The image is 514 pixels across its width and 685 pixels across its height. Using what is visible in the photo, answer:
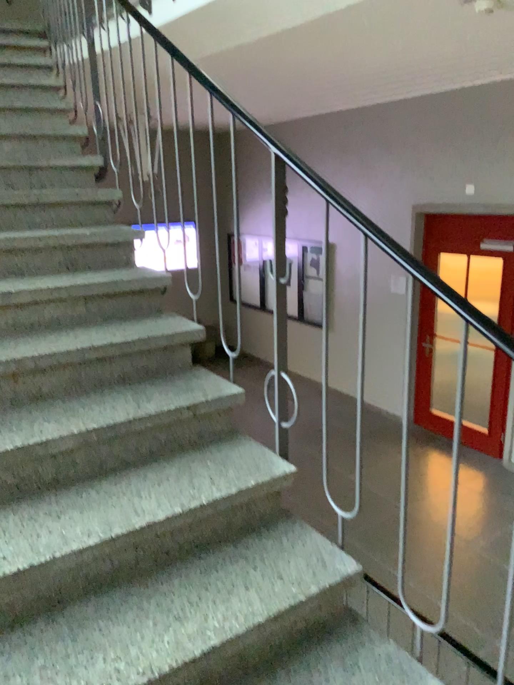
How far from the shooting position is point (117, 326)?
2150mm

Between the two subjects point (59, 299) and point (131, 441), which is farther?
point (59, 299)

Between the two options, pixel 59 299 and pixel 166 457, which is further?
pixel 59 299

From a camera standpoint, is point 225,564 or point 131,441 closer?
point 225,564

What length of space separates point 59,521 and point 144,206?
148cm

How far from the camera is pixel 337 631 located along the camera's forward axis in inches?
59.6

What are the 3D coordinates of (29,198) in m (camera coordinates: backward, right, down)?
(-2.67, -1.06, -0.64)

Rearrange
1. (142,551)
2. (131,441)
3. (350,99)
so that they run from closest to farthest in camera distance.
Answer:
1. (142,551)
2. (131,441)
3. (350,99)

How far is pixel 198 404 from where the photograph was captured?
181 centimetres

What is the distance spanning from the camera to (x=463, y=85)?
4.61 meters

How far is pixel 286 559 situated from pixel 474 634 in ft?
8.89

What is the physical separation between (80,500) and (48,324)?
797 millimetres

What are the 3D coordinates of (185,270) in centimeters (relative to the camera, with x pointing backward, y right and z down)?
(-230, -29, -26)

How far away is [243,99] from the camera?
4668 mm

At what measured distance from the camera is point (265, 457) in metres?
1.79

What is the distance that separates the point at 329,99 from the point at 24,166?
2.87 metres

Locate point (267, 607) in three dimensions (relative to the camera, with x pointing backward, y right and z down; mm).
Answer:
(-1390, 29, 664)

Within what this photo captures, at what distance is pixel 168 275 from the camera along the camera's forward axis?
2281 mm

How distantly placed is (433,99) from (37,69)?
3.15m

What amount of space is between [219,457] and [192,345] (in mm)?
553

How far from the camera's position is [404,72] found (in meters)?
4.07

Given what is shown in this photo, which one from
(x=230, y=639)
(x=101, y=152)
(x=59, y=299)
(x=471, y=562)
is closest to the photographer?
(x=230, y=639)

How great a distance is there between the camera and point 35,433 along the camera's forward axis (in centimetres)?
164
